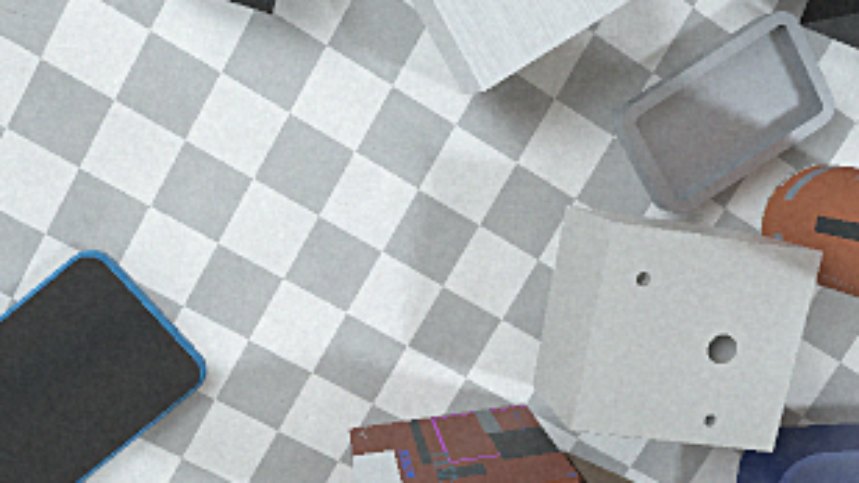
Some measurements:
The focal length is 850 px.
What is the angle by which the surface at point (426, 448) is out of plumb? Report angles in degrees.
0
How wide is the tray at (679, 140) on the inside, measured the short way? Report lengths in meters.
0.043
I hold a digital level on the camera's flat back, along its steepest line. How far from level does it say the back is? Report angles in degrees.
11
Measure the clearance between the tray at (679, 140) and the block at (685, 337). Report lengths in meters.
0.004
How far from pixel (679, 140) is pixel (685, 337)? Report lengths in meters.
0.095
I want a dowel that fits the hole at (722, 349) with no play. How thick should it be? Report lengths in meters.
0.012
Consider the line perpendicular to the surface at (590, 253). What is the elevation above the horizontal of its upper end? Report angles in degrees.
1
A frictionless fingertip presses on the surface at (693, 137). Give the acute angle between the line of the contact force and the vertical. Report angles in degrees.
0
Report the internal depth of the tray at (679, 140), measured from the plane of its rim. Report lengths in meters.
0.008
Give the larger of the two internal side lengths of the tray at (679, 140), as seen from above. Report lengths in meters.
0.076
